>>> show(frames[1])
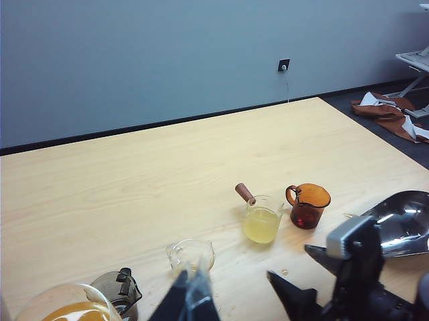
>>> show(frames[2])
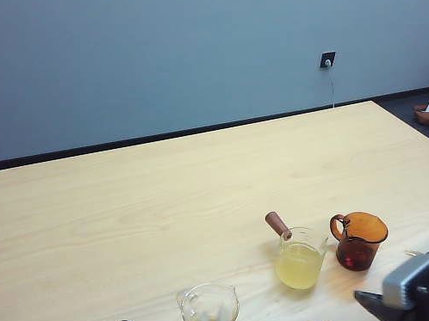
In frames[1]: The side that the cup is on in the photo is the right.
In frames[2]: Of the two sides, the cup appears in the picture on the right.
